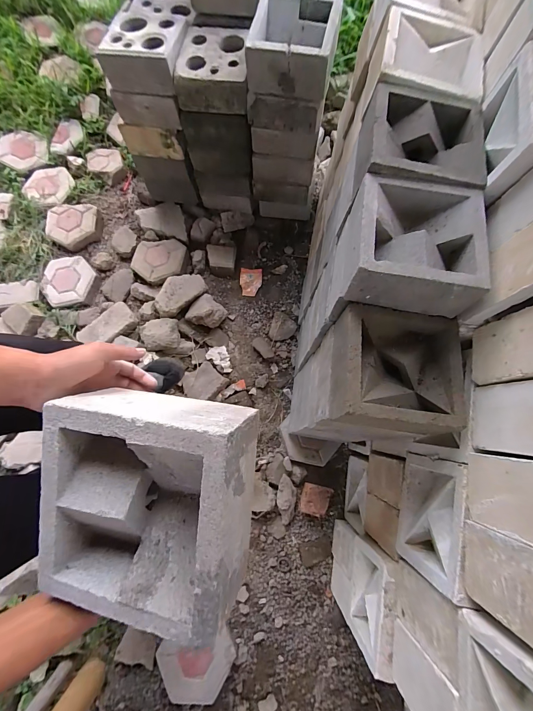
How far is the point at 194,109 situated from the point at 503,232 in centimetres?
86.6

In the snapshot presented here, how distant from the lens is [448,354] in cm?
53.7

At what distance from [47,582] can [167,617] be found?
135 millimetres

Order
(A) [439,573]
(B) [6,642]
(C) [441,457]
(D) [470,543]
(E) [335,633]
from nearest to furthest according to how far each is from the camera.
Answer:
(B) [6,642], (D) [470,543], (A) [439,573], (C) [441,457], (E) [335,633]

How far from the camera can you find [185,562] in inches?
11.96

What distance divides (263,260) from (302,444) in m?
0.722

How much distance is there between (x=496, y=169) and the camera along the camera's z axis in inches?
19.82

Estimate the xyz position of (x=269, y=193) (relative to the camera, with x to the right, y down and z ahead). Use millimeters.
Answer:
(11, -591, 1119)

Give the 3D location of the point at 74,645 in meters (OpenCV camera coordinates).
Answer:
(-0.567, 0.858, 0.906)

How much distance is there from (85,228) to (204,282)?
1.755 ft

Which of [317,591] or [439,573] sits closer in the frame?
[439,573]

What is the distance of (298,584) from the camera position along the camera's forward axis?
38.05 inches

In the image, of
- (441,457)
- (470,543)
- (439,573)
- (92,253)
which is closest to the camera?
(470,543)

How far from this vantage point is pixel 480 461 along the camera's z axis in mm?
470

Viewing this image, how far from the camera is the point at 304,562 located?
3.224ft

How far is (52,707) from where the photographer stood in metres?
0.825

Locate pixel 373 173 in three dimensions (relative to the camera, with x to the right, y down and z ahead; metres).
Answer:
(0.184, -0.313, 0.526)

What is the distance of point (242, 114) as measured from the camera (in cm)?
88.0

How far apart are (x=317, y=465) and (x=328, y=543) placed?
0.244 metres

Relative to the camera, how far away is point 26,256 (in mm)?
1200

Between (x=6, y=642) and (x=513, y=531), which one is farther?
(x=513, y=531)

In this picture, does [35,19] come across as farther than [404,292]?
Yes

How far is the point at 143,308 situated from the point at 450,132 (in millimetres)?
1019
